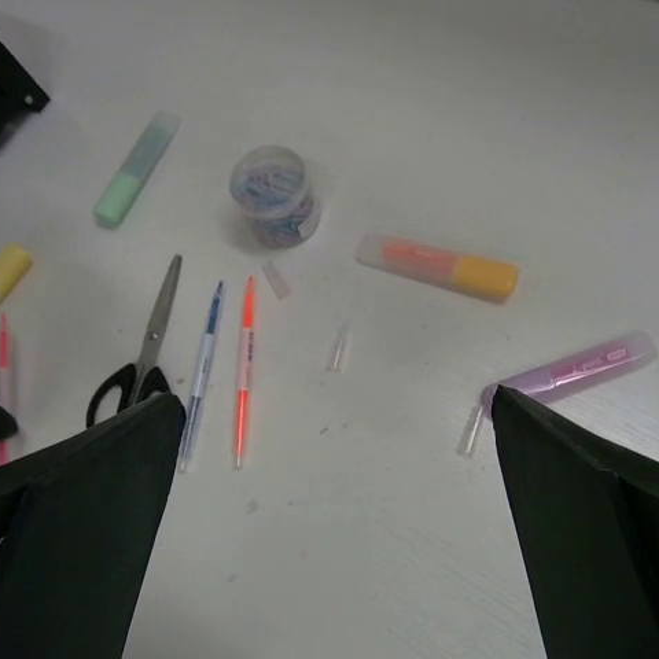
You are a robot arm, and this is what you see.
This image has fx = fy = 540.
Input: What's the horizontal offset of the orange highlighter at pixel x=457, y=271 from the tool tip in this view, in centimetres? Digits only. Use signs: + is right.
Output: 7.9
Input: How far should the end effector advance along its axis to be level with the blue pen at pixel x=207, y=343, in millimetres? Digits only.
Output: 176
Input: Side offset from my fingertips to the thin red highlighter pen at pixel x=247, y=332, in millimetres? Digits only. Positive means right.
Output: -74
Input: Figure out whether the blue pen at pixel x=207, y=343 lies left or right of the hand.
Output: left
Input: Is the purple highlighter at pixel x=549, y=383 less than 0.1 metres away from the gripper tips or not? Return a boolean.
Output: false
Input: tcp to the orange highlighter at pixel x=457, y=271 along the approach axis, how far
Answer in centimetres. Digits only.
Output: 20.2
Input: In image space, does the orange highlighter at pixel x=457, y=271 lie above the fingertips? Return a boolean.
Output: true
